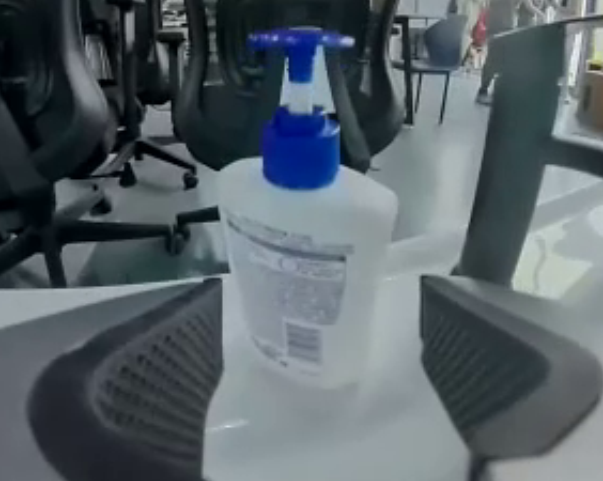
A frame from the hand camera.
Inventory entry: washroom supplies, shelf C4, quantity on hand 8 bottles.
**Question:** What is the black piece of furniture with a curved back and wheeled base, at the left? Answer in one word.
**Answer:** Chair

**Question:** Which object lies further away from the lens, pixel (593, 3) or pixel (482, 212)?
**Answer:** Looking at pixel (593, 3) and pixel (482, 212), the one further back is pixel (593, 3).

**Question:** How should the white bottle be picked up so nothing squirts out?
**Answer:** Grip it gently around the body, keep it upright and avoid pressing down on the blue top.

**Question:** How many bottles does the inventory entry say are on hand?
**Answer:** The entry says there are 8 bottles on hand.

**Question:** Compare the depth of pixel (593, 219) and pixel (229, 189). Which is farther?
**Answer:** Comparing pixel (229, 189) and pixel (593, 219), the more distant object is pixel (593, 219).

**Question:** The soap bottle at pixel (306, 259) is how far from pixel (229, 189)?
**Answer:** Straight-line distance, pixel (229, 189) to the soap bottle at pixel (306, 259): 39 millimeters.

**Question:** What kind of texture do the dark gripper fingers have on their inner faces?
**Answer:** They have rows of small ridges and slots.

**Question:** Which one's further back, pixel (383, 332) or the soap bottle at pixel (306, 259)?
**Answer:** Looking at pixel (383, 332) and the soap bottle at pixel (306, 259), the one further back is pixel (383, 332).

